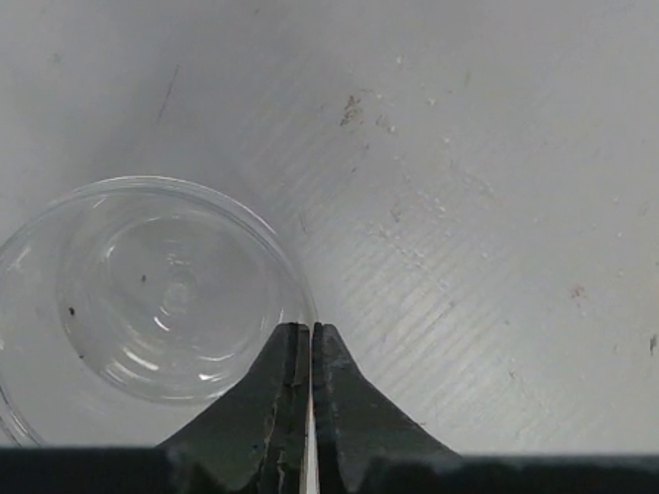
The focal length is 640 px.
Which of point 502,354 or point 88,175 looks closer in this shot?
point 88,175

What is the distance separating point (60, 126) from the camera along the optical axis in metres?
0.193

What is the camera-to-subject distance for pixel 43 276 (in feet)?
0.661

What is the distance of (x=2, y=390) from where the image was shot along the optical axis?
0.206m

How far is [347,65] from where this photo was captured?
7.73 inches

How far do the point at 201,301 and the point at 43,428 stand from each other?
0.070 m

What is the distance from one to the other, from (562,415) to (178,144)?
160mm

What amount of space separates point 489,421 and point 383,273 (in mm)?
66

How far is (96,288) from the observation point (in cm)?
20.3

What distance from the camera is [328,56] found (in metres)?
0.195

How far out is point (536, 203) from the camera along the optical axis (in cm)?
20.9

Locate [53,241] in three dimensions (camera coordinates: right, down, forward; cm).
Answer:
(-8.7, -0.2, 19.9)

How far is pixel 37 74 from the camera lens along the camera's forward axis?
18.9 cm

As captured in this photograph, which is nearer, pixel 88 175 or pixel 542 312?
pixel 88 175

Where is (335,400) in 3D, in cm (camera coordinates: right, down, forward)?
(0.1, 2.3, 9.4)

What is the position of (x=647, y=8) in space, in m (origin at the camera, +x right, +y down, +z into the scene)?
(0.100, -0.075, 0.201)

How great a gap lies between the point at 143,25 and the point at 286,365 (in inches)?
4.98

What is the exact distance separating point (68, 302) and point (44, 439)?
0.160 ft

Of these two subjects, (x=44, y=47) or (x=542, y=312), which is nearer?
(x=44, y=47)

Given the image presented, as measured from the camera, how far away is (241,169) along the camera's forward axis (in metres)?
0.200

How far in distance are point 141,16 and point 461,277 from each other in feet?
0.422
